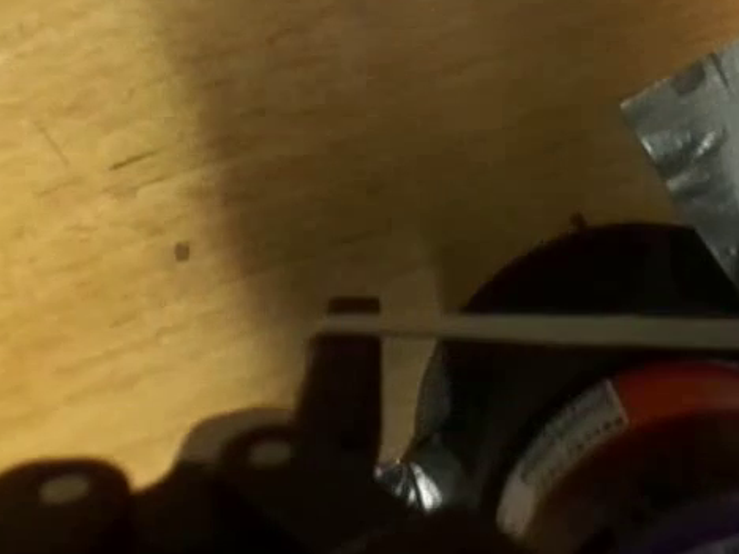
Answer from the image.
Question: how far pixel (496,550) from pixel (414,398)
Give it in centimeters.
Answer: Just about 18.4 centimeters.

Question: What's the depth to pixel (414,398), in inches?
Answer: 10.9 inches, roughly.

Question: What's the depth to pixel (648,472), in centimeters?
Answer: The depth is 16.7 centimeters.

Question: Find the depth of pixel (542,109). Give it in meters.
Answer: Pixel (542,109) sits about 0.263 meters away.

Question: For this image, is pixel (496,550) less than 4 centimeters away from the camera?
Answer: no

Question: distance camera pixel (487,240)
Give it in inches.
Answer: Roughly 10.6 inches.

